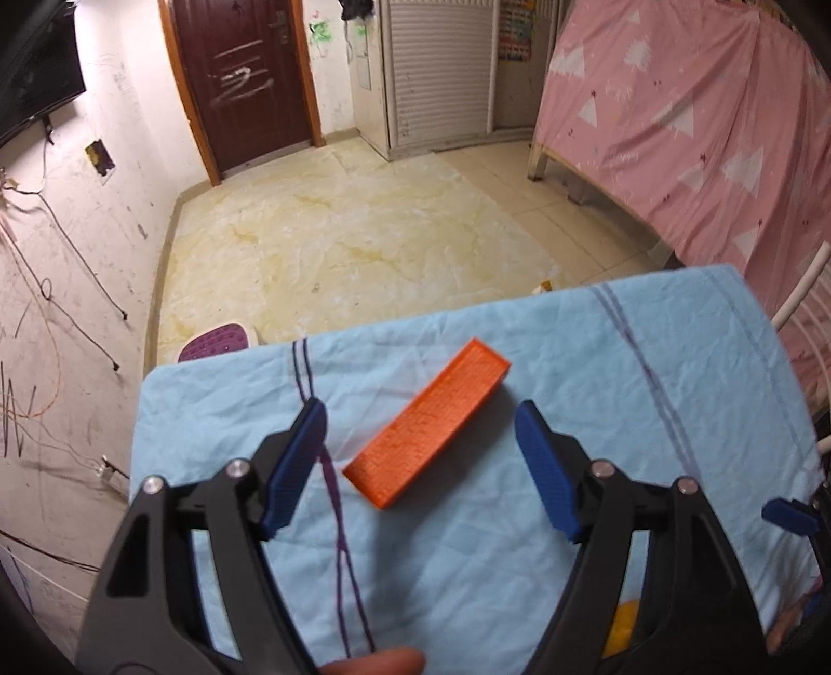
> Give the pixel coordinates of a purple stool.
column 219, row 339
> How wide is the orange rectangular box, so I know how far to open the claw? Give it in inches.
~1.0 in
